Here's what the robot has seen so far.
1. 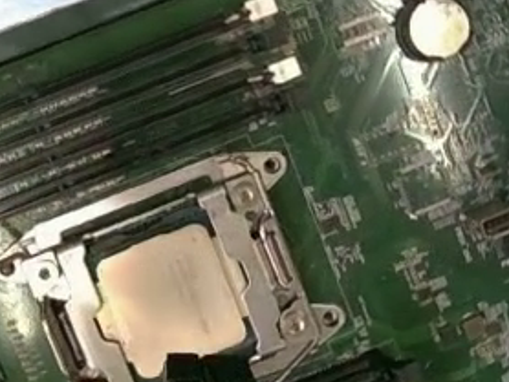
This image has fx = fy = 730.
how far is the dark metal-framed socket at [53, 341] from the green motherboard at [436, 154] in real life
roughly 14.2 cm

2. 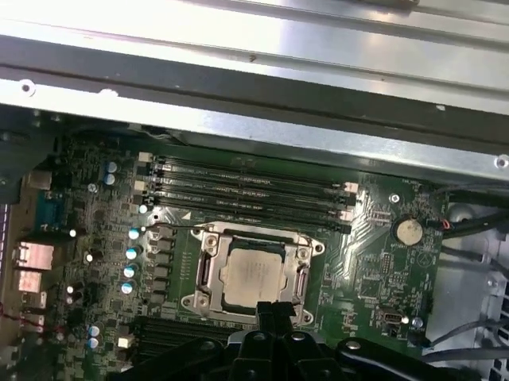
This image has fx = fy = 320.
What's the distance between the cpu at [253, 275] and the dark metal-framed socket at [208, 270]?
I'd say 3.4 cm.

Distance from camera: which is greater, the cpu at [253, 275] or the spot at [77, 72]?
Farther: the cpu at [253, 275]

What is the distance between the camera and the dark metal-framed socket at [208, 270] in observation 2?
About 23.9 cm from the camera.

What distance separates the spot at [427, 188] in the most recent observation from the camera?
It's about 24.5 cm away.

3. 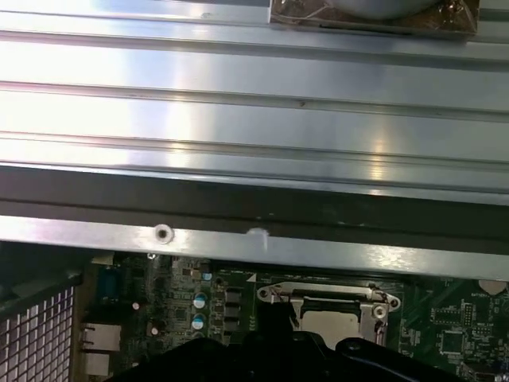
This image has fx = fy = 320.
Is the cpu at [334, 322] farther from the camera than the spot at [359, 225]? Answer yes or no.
Yes.

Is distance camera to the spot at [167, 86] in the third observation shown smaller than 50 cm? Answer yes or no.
Yes.

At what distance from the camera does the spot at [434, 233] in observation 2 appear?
Depth: 24.7 cm.

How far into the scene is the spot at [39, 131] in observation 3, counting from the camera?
Its depth is about 24.1 cm.

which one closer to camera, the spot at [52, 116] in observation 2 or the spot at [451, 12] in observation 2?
The spot at [52, 116] in observation 2 is closer.

